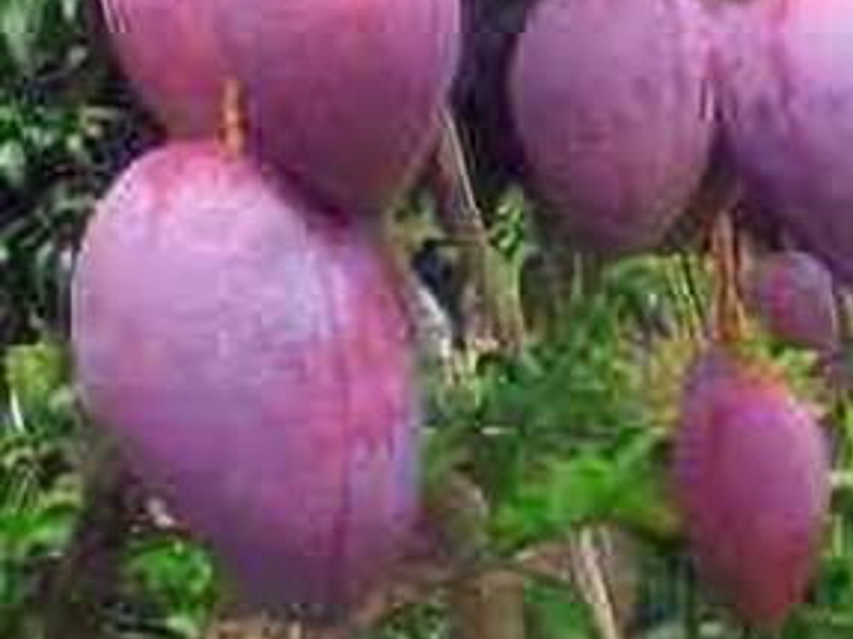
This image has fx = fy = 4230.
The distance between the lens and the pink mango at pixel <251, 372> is 4 ft.
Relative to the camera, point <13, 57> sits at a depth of 9 ft.
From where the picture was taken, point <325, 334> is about 4 ft away.
